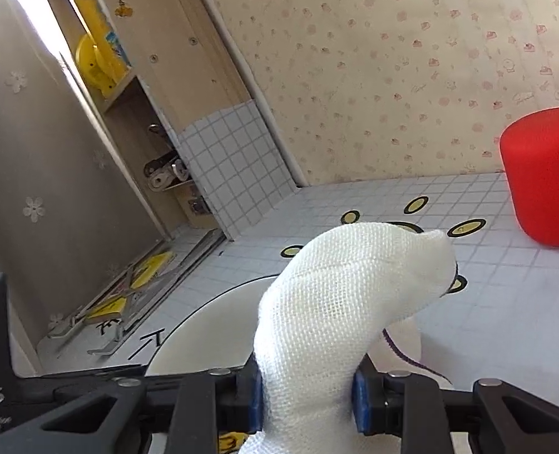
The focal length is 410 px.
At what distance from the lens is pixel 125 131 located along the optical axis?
2.198 feet

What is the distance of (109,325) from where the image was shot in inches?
19.75

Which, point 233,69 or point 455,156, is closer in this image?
point 455,156

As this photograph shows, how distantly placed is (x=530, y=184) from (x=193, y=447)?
0.813 ft

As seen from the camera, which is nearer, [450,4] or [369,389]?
[369,389]

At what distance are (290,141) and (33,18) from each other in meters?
0.487

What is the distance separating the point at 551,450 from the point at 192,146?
512 mm

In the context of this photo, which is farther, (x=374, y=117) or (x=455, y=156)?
(x=374, y=117)

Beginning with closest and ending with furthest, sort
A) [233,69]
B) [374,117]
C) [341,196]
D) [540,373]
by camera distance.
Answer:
[540,373]
[374,117]
[341,196]
[233,69]

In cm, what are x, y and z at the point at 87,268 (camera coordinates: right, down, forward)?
(-31.8, 6.3, 63.3)

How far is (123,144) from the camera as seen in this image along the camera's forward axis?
0.673 meters

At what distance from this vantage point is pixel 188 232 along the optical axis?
27.58 inches

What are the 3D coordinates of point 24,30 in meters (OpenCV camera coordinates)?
(-0.408, -0.316, 0.512)

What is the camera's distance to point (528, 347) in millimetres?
188

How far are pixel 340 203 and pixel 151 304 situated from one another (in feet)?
0.845

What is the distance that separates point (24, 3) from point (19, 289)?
0.470 m

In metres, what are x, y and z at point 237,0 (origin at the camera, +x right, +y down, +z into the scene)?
(-0.058, -0.288, 0.472)

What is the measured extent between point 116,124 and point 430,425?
2.296 ft

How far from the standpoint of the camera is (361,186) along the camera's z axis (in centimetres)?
51.1

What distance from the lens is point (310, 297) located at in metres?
0.125

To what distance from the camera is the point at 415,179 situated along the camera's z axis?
0.453 m

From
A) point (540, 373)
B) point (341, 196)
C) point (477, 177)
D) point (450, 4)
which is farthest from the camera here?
point (341, 196)

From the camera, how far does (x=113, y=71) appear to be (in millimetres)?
541
